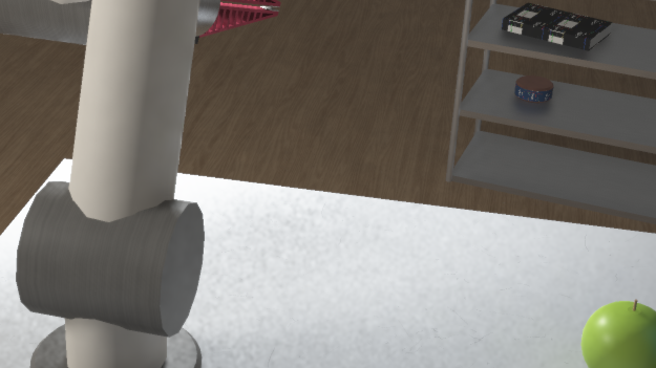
measured depth of the surface at (36, 324): 106 cm
camera depth of the surface at (209, 242): 121 cm
depth at the surface at (485, 72): 282 cm
depth at the surface at (353, 338): 107 cm
camera depth of the surface at (131, 295): 88 cm
